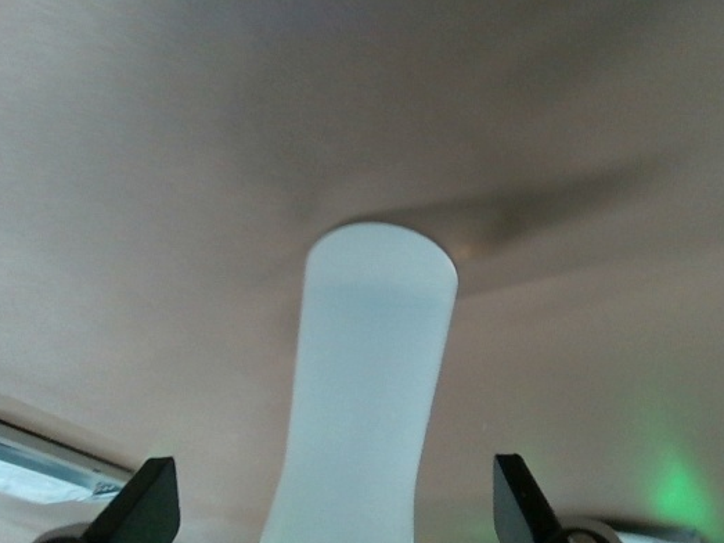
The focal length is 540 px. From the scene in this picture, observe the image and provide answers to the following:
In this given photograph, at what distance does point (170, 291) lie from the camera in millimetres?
298

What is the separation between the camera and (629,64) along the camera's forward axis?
0.513ft

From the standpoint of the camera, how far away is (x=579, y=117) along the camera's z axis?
173 millimetres

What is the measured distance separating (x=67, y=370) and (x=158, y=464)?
1.049 feet

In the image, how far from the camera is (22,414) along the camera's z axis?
0.52m

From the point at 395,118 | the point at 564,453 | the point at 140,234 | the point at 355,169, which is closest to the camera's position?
the point at 395,118

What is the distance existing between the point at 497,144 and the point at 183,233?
0.498 ft

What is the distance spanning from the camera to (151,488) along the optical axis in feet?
0.43

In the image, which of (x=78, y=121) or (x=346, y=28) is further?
(x=78, y=121)

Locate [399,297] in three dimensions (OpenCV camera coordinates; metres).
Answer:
(0.015, 0.010, 0.215)

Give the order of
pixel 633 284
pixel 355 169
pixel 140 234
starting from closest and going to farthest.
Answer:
pixel 355 169 < pixel 633 284 < pixel 140 234

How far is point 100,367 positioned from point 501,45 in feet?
1.19

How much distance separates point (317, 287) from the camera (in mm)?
229

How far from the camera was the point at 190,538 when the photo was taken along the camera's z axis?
944mm

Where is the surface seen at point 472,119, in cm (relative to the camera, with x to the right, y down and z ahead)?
(3.8, -5.1, 18.0)

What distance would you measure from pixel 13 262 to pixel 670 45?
327 millimetres

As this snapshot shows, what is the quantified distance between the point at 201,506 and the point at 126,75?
2.185 feet

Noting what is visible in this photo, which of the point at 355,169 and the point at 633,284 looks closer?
the point at 355,169

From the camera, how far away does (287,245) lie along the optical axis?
25.0 centimetres

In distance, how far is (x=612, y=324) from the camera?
25.9cm

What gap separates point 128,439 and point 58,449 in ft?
0.33

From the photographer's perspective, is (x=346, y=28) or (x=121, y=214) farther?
(x=121, y=214)

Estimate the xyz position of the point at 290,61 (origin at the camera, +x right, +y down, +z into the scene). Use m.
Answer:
(-0.023, -0.069, 0.174)
